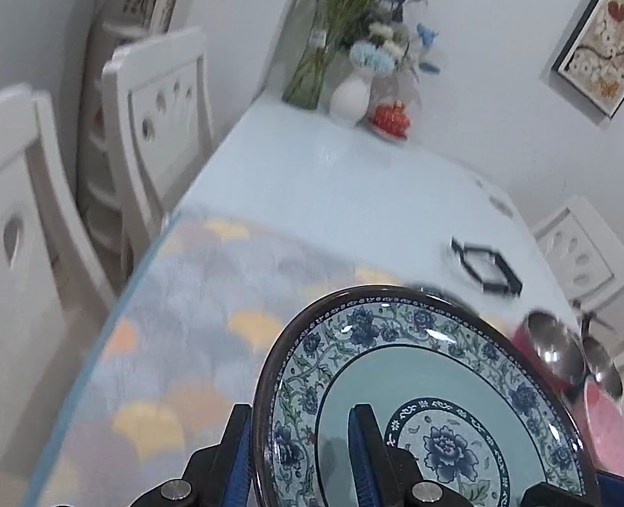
In the real scene, the surface at 58,329 and the surface at 108,230 are separated by 80 cm, point to point.
In the real scene, the surface at 183,348 and the surface at 26,501 are separated by 18 cm, point to point.
In the real scene, the surface at 478,402 and the surface at 298,157 are separated by 62 cm, point to point.
The distance between the camera and the surface at 471,416 comes out to 15 cm.
Between the surface at 58,329 and the surface at 26,501, the one that lies farther from the camera is the surface at 58,329.
